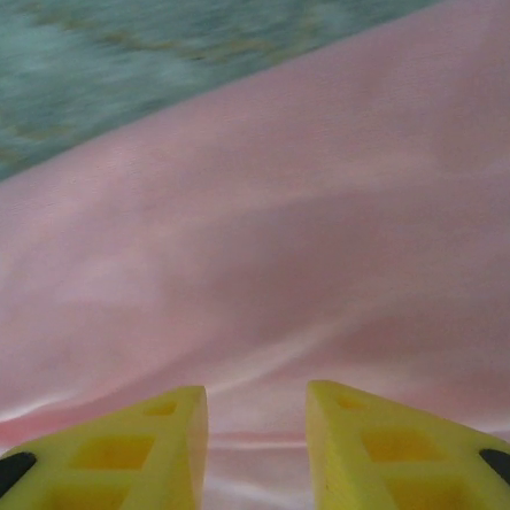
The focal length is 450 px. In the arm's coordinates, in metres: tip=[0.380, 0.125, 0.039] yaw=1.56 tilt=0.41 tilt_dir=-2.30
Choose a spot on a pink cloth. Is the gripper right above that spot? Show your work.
Pink cloth: at (381, 216)
Spot straight below the gripper: (283, 359)
Offset right in the image ~ 0.023 m
Offset up in the image ~ 0.037 m
Image right, in the arm's axes = (cos(yaw), sin(yaw)) = (cos(1.56), sin(1.56)) = (0.011, 1.000)
Image up, in the arm's axes = (-sin(yaw), cos(yaw)) = (-1.000, 0.011)
Move = offset right * image right + offset up * image up = 0.023 * (0.011, 1.000) + 0.037 * (-1.000, 0.011) = (-0.037, 0.023) m
Target = tip + move = (0.380, 0.125) + (-0.037, 0.023) = (0.343, 0.148) m
Length of the move = sqrt((-0.037)**2 + 0.023**2) = 0.044 m
Lined up (within 0.02 m)? 0.044 >= 0.02, so no
